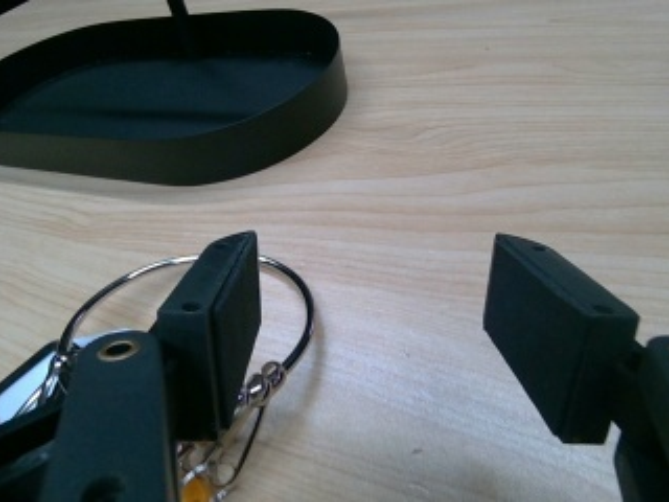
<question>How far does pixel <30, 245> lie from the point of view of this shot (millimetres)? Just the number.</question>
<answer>235</answer>
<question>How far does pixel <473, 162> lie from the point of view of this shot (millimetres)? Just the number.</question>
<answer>217</answer>
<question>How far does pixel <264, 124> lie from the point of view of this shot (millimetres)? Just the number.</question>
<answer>227</answer>
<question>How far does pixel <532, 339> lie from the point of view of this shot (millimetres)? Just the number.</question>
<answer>85</answer>
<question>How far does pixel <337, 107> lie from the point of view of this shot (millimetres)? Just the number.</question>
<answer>264</answer>
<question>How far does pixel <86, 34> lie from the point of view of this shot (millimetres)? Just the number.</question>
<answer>383</answer>
